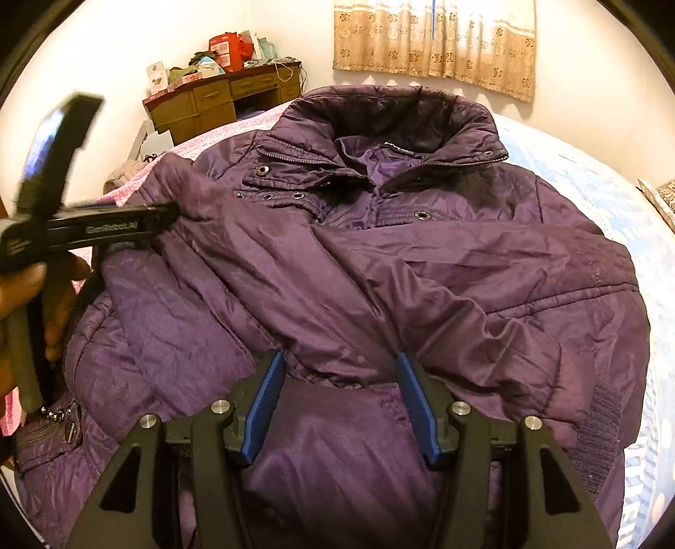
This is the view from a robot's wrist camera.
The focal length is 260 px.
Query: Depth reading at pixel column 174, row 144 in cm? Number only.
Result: 125.1
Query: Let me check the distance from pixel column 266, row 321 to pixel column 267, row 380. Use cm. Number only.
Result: 3.9
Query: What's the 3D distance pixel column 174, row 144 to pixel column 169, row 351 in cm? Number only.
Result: 181.3
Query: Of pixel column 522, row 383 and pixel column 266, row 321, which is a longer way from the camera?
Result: pixel column 266, row 321
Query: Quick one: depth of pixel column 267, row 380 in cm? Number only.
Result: 8.7
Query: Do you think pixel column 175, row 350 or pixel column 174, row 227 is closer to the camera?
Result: pixel column 175, row 350
